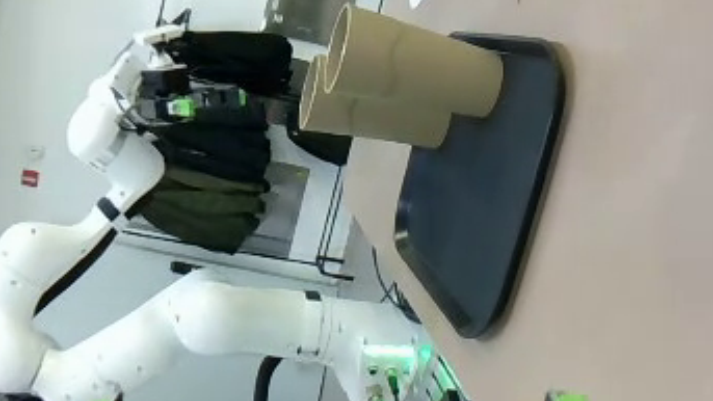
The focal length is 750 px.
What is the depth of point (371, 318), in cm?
116.4
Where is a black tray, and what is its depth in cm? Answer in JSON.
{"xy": [472, 190], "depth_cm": 71.4}
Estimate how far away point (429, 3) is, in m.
0.992
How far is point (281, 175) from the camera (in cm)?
460.1
